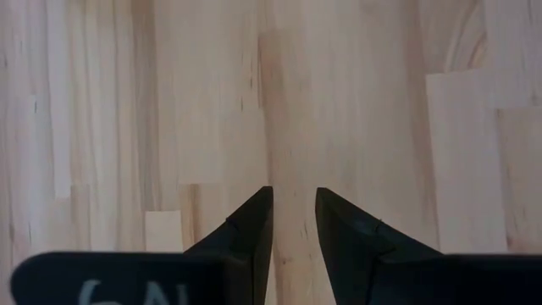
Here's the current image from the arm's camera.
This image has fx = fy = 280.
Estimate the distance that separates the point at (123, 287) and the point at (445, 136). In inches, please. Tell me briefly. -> Just about 9.8 inches.
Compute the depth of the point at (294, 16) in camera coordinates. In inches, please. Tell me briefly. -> 9.9 inches or so.
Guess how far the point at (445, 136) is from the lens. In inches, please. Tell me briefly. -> The camera is 8.7 inches from the point at (445, 136).
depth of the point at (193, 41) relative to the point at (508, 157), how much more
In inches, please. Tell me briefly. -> It's 2.3 inches farther away.
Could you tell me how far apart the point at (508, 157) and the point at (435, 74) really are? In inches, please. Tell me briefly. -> I get 3.4 inches.
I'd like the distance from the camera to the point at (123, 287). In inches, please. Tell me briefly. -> That's 1.4 inches.
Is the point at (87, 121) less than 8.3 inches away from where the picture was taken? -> No.
